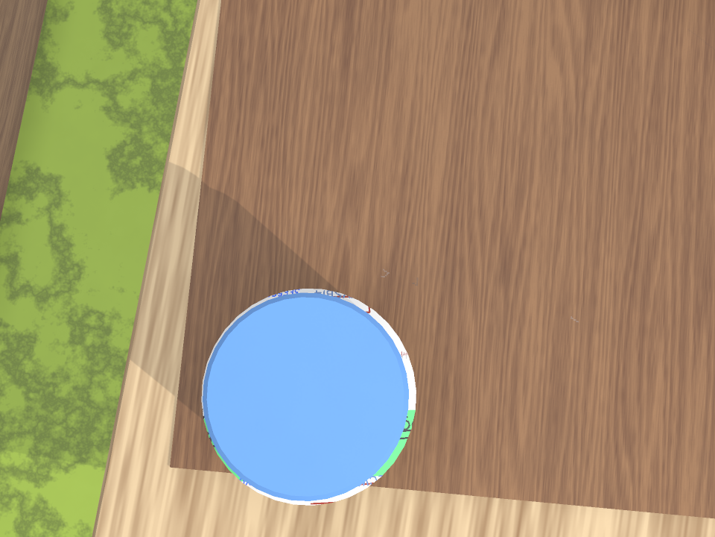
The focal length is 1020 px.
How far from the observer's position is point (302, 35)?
0.515 meters

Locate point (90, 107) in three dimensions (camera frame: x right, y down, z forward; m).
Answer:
(-0.302, -0.182, 1.155)

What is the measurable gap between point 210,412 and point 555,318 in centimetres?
18.5

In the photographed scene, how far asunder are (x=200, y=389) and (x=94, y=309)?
668 millimetres

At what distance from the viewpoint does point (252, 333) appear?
1.316 ft

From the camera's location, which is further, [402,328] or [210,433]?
[402,328]

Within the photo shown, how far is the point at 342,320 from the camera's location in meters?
0.401

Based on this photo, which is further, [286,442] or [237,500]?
[237,500]

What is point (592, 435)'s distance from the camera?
0.489m

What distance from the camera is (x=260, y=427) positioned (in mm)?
396

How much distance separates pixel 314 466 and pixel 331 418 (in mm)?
19

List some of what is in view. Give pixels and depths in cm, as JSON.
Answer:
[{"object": "jar", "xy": [308, 397], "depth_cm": 39.8}]

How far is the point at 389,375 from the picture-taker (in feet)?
1.306

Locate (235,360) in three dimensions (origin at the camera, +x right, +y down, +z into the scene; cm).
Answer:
(-4.8, 3.6, 40.0)

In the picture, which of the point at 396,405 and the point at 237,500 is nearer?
the point at 396,405

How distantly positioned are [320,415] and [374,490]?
0.107 metres

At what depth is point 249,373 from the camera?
0.399 meters

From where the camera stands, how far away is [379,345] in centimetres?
39.9
